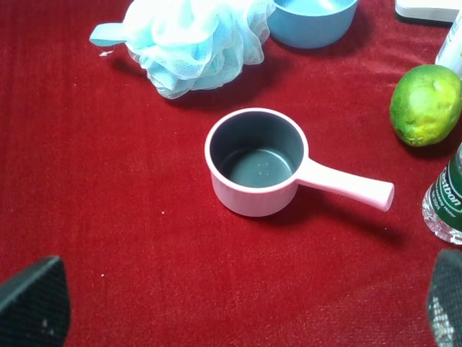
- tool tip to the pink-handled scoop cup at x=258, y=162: 30.3 centimetres.
